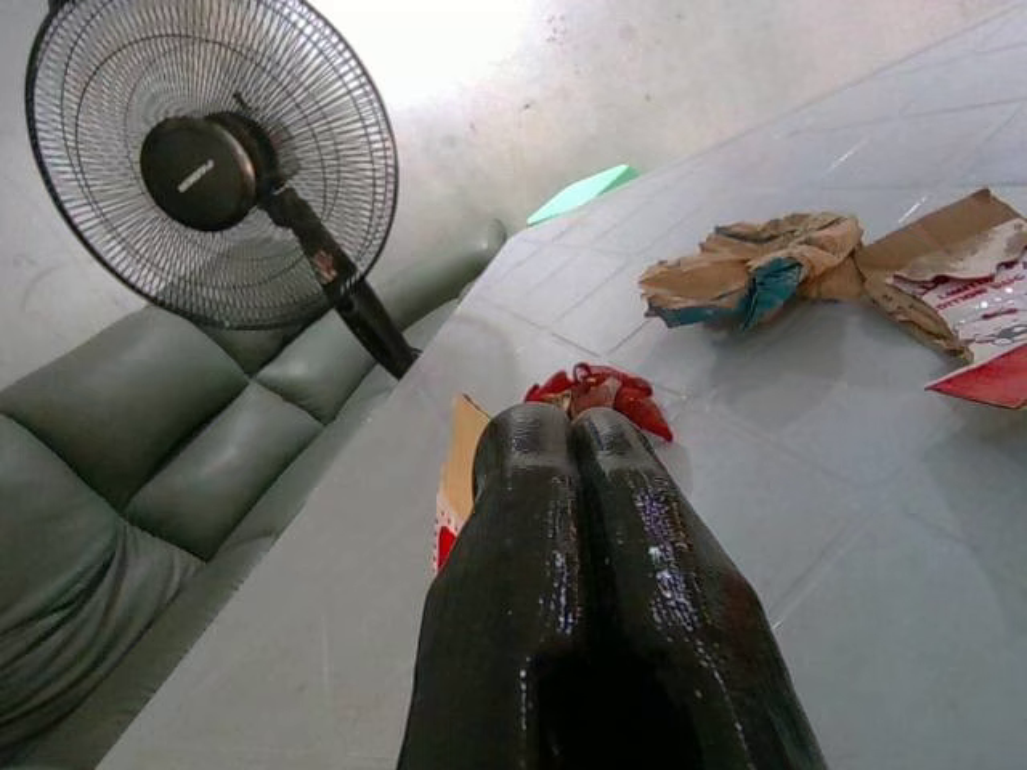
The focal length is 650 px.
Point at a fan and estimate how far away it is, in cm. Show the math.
Location: (212, 135)
Edges: (48, 188), (397, 188)
Span in pixels = 397 − 48 = 349 px
Physical span ≈ 40.7 cm
Depth = focal length × physical span ÷ span in pixels = 650 × 40.7 ÷ 349 = 75.8 cm
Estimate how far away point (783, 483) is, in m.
0.249
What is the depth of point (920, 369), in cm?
26.3
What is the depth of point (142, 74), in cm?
70.5
